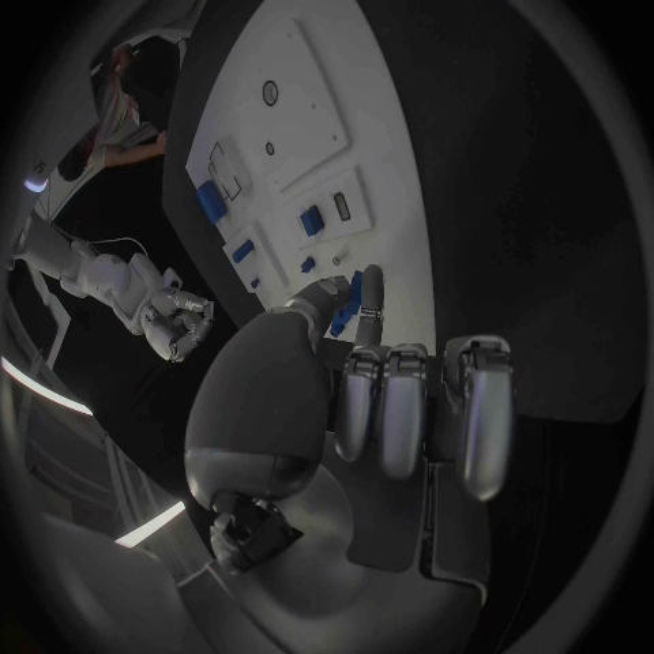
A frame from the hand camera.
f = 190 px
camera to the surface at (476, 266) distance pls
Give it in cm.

14.3 cm

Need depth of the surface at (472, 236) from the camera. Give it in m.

0.131 m

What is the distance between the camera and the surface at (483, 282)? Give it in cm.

14.7 cm

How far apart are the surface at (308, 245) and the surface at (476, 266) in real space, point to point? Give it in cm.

20.0 cm

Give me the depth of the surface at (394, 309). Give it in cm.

22.7 cm

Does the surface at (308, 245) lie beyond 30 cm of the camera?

No

